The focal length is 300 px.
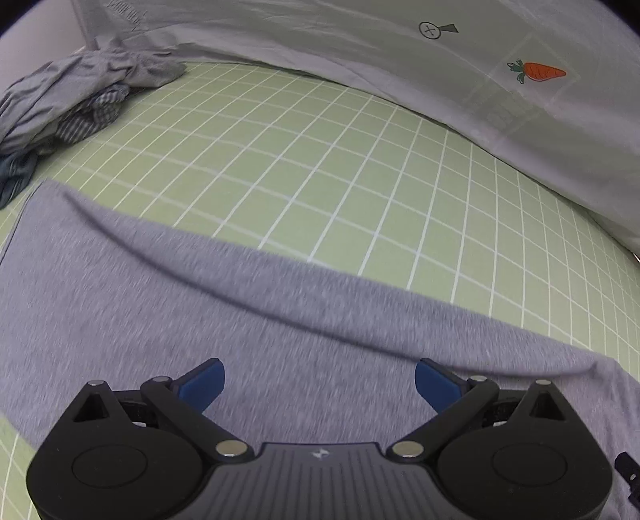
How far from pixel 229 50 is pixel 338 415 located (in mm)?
527

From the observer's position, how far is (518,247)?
0.25m

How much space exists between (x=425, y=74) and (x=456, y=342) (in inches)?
13.28

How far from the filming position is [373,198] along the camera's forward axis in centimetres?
25.2

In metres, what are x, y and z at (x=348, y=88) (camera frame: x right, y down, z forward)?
(0.041, -0.287, 0.350)

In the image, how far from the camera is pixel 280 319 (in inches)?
7.17

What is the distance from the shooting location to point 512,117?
27.4cm

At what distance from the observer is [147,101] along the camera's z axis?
0.31 m

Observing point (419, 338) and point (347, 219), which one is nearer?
point (419, 338)

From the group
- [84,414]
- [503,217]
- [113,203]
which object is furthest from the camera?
[503,217]

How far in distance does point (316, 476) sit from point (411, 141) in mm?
346

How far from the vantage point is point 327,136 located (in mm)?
287

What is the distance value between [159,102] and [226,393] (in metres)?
0.39

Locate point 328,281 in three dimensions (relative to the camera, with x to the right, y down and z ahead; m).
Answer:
(0.006, -0.006, 0.194)

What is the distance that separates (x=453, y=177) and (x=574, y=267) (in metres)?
0.19

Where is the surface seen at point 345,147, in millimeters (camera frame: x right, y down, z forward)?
(26, -147, 281)

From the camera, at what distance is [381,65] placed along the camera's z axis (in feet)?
1.02

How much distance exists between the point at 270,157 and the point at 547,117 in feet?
1.12

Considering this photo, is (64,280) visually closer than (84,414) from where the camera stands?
No

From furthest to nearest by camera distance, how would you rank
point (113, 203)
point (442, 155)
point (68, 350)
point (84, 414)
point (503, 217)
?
1. point (442, 155)
2. point (503, 217)
3. point (113, 203)
4. point (68, 350)
5. point (84, 414)

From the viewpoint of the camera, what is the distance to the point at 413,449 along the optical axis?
0.190 feet

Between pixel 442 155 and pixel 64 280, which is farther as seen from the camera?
pixel 442 155

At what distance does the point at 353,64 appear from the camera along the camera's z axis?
328mm
